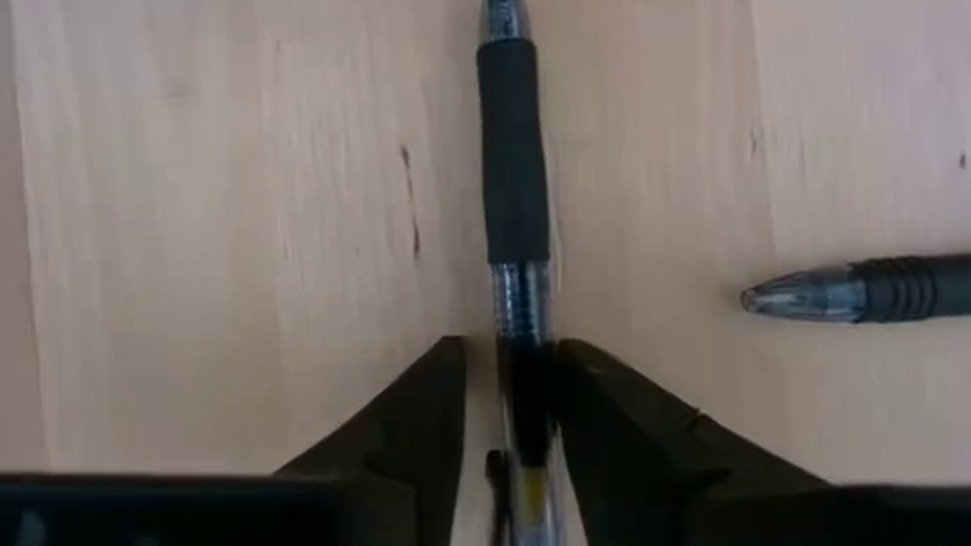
Question: How long do you think the dark grip sleeve seen at 511,164 is (cm)?
Answer: 3.3 centimetres

Question: Distance between the pen seen at 910,289 and the dark grip sleeve seen at 511,164 please
(Unit: cm)
Answer: 6.5 centimetres

